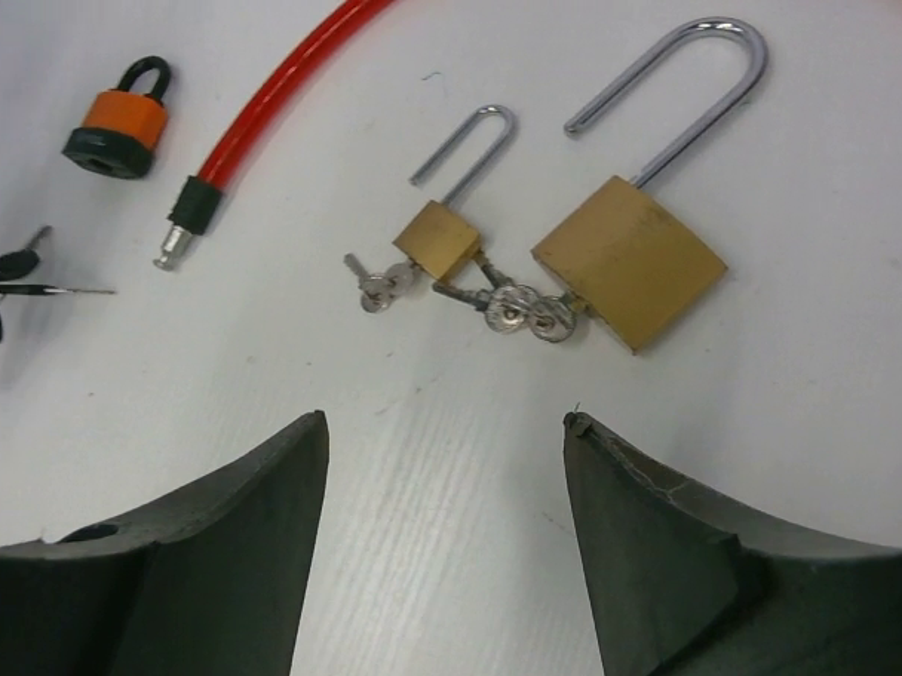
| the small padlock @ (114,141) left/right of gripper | Left |
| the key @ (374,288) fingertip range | 0.119 m |
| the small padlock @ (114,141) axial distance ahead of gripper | 0.193 m |
